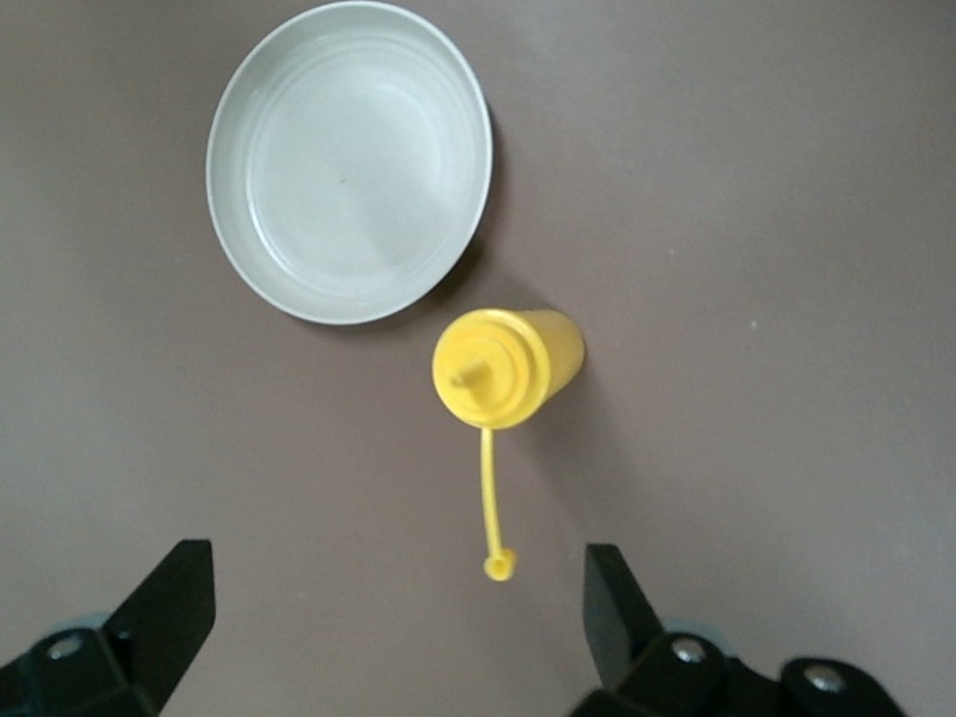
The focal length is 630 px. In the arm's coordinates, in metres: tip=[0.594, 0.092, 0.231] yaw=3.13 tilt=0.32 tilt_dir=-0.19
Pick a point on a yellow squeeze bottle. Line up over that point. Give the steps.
Yellow squeeze bottle: pixel (504, 365)
Where the gripper would land: (544, 403)
Offset right in the image ≈ 0.008 m, after correcting for the viewing angle (in raw pixels, the point is left of the landing spot)
Offset up in the image ≈ 0.041 m
Image right, in the arm's axes = (cos(yaw), sin(yaw)) = (cos(3.13), sin(3.13)) = (-1.000, 0.012)
Image up, in the arm's axes = (-sin(yaw), cos(yaw)) = (-0.012, -1.000)
Move = offset right × image right + offset up × image up = 0.008 × (-1.000, 0.012) + 0.041 × (-0.012, -1.000) = (-0.008, -0.041) m
Goal = tip + move = (0.594, 0.092) + (-0.008, -0.041) = (0.586, 0.051) m
Distance to move = √((-0.008)² + (-0.041)²) = 0.042 m
Lined up before the move (within 0.02 m)? 0.042 ≥ 0.02, so no
